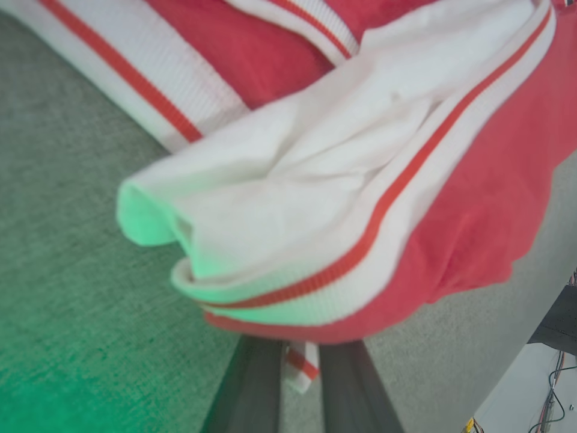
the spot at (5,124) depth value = 0.058 m
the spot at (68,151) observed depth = 0.064 m
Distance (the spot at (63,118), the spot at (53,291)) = 0.038 m
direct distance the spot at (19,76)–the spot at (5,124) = 0.010 m
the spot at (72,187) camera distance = 0.065 m
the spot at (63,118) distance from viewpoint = 0.063 m
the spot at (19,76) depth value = 0.058 m
